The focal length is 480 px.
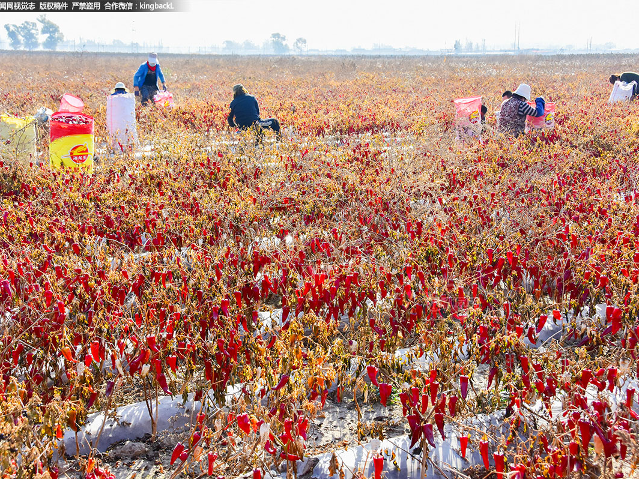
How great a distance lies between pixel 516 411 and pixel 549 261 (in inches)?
59.6

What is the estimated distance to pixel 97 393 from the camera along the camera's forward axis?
2131 millimetres

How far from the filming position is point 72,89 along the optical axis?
619 inches

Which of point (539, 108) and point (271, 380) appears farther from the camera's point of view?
point (539, 108)

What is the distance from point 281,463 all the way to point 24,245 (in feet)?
8.61

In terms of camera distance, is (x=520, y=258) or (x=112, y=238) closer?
(x=520, y=258)

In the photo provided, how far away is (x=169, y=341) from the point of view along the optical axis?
2.22 metres

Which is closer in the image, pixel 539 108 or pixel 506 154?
pixel 506 154

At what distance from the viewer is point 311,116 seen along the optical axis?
1014 cm

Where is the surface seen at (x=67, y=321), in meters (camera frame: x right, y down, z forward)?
(-1.37, 0.45, 2.66)

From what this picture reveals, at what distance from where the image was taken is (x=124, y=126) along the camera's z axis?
7.64 m

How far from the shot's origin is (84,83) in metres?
18.0

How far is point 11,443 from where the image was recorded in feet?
4.96

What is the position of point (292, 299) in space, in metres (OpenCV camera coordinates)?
(-0.16, 0.35, 2.84)

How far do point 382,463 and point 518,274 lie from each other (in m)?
1.79

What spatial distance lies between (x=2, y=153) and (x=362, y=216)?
4566 mm

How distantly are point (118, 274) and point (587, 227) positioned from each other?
325cm

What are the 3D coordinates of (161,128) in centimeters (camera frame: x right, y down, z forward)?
(-290, -205, 895)

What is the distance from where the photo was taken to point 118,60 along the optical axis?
1338 inches

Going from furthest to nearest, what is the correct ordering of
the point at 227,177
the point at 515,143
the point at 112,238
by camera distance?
the point at 515,143 > the point at 227,177 > the point at 112,238

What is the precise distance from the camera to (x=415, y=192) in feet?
15.5

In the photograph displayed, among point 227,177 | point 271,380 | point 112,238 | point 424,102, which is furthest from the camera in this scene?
point 424,102

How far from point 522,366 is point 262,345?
117 cm
